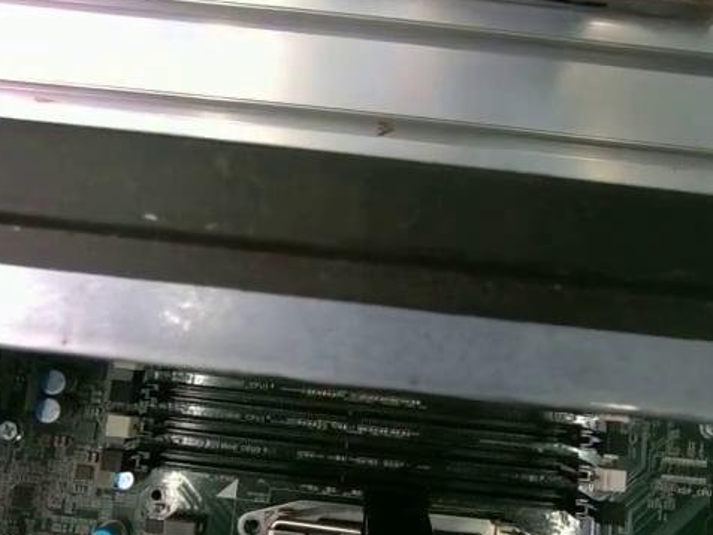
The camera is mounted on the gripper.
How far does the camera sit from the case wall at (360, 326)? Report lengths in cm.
4.7 cm
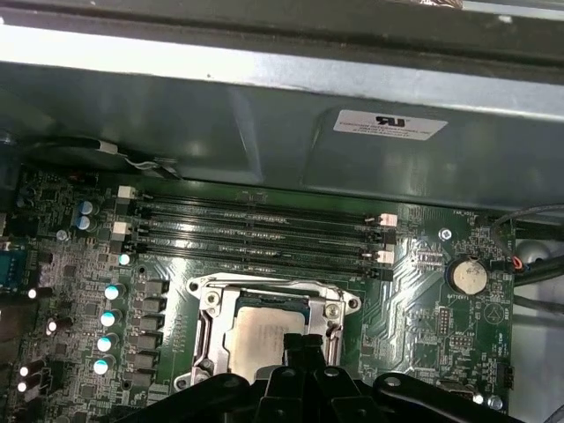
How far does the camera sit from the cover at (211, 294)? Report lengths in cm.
19.8 cm
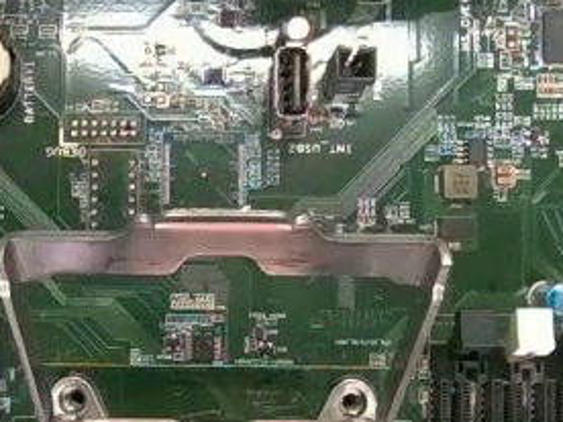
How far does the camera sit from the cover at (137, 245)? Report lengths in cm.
16.1 cm
